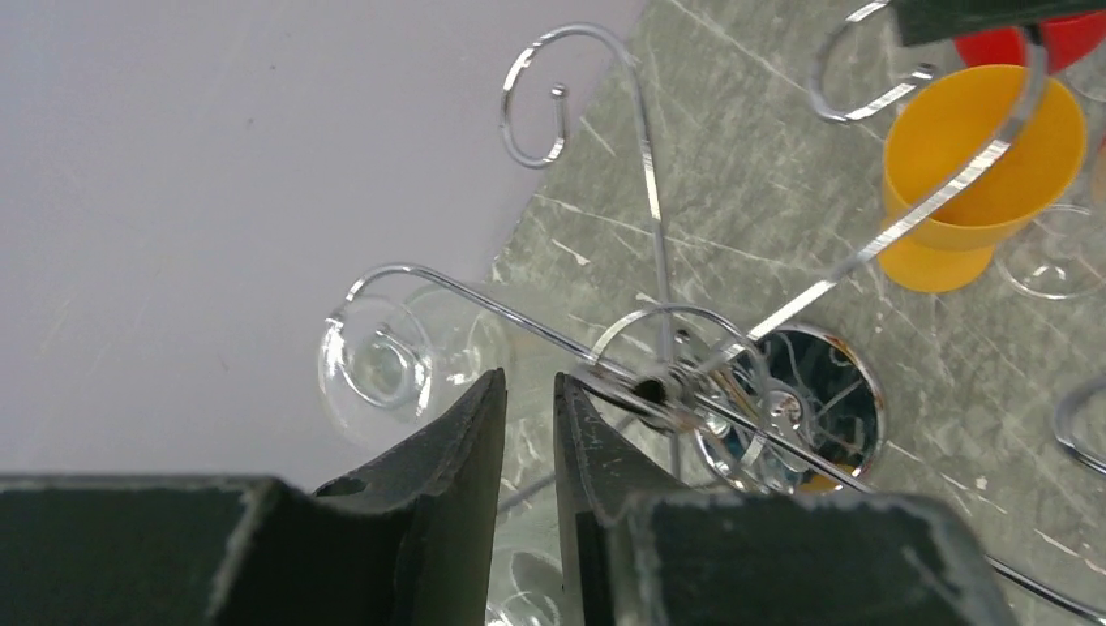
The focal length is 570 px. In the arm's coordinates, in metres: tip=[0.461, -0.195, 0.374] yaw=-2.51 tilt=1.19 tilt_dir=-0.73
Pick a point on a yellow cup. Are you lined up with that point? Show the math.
Yellow cup: pixel (1031, 168)
Where the gripper would land if lowered straight down: (746, 436)
Error right in the picture ≈ 0.178 m
Error up in the picture ≈ 0.135 m
Picture right, in the arm's axes = (cos(yaw), sin(yaw)) = (cos(-2.51), sin(-2.51)) = (-0.807, -0.590)
Picture up, in the arm's axes = (-sin(yaw), cos(yaw)) = (0.590, -0.807)
Move = error right * picture right + error up * picture up = 0.178 * (-0.807, -0.590) + 0.135 * (0.590, -0.807) = (-0.064, -0.214) m
Target = tip + move = (0.461, -0.195) + (-0.064, -0.214) = (0.397, -0.409) m
Length of the move = sqrt((-0.064)^2 + (-0.214)^2) = 0.223 m
Lined up (within 0.02 m)? 0.223 >= 0.02, so no
